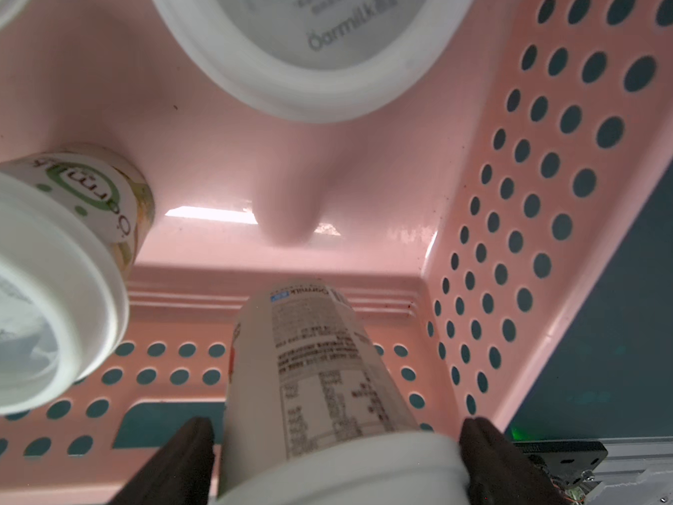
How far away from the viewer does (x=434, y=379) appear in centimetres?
17.9

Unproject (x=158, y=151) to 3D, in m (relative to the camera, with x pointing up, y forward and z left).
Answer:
(0.042, 0.147, 0.079)

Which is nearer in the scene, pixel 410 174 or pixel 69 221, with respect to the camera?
pixel 69 221

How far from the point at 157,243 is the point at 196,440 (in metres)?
0.109

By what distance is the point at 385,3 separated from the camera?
72mm

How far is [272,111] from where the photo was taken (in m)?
0.079

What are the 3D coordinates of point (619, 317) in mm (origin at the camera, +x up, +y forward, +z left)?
(-44, 249, -205)

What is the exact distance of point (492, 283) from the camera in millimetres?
148

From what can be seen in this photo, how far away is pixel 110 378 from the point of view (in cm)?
16.1

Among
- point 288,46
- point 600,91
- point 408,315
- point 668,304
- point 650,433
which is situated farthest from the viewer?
point 650,433

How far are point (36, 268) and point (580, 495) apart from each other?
510 millimetres

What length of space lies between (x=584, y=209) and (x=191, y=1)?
12.3cm

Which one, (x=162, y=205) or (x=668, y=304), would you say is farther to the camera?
(x=668, y=304)

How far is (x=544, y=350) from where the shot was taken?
125mm

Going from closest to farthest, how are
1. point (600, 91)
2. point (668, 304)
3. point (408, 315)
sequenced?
point (600, 91)
point (408, 315)
point (668, 304)

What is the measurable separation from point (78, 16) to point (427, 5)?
0.129 meters

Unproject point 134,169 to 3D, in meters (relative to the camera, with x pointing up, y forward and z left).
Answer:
(0.035, 0.147, 0.090)

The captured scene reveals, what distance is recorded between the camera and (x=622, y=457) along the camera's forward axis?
0.356m

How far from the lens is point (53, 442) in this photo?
13.6 centimetres

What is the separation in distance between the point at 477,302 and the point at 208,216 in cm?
13.4

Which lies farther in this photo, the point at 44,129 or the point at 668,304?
the point at 668,304

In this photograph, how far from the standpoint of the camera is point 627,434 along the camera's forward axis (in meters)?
0.338

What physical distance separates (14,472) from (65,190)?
105 mm
